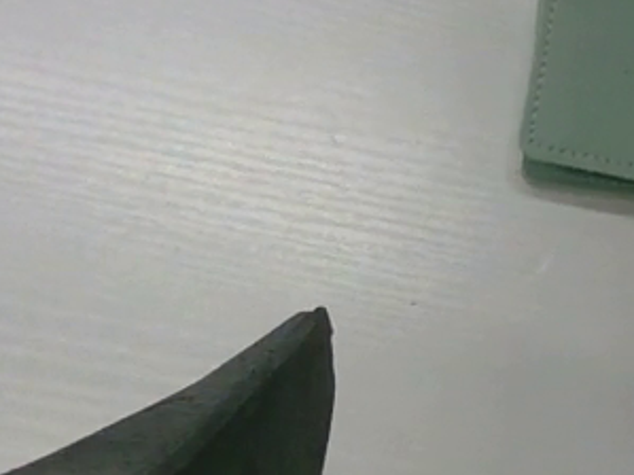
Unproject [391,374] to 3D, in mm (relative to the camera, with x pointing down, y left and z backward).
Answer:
(34, -19, -227)

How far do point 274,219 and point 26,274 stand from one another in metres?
0.058

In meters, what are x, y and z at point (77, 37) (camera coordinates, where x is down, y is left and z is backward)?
(-0.051, 0.058, -0.250)

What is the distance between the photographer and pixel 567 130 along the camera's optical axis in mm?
229

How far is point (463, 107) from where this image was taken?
9.53 inches

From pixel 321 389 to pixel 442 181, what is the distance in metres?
0.107

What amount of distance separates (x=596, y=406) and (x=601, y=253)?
40 mm

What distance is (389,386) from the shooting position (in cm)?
22.6

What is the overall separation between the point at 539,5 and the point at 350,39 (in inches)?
2.03

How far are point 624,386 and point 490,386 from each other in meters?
0.035

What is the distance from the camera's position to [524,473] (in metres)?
0.220

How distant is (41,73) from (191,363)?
83mm

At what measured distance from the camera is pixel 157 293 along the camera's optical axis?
23.4 cm

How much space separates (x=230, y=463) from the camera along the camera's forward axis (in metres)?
0.101

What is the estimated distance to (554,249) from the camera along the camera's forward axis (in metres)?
0.233

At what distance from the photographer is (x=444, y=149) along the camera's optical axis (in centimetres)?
24.0

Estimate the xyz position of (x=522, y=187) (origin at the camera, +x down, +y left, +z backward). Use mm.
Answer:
(-13, -55, -237)

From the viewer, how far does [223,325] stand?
232mm
